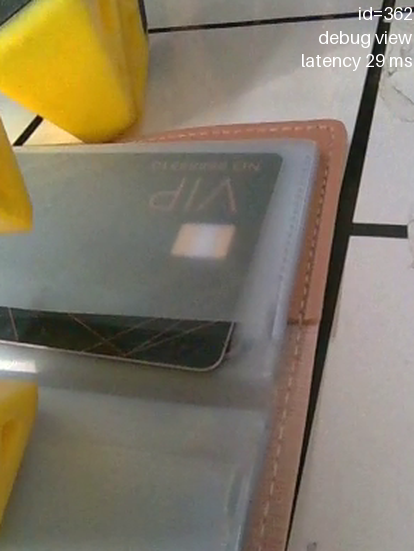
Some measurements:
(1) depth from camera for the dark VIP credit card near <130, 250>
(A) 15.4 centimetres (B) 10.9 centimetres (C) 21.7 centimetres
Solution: (B)
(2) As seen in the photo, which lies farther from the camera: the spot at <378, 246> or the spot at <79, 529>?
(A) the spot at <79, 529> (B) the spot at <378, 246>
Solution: (B)
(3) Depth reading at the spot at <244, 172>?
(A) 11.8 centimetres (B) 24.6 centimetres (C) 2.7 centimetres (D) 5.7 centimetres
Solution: (A)
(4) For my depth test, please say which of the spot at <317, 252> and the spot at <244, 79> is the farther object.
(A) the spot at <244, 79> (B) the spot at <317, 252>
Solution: (A)
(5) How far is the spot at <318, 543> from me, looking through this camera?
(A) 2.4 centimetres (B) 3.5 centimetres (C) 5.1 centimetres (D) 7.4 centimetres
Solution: (D)
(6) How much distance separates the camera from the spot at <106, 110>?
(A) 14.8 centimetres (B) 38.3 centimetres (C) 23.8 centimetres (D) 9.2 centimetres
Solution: (A)
